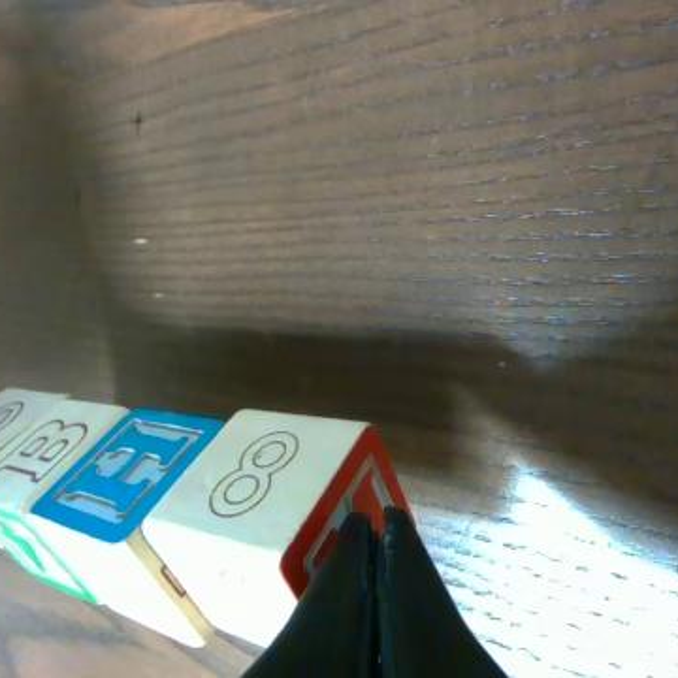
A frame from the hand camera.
The camera sees the blue-topped block at pixel (96, 501) at a depth of 11.1 cm.
The lateral correction needed for the blue-topped block at pixel (96, 501) is to the left.
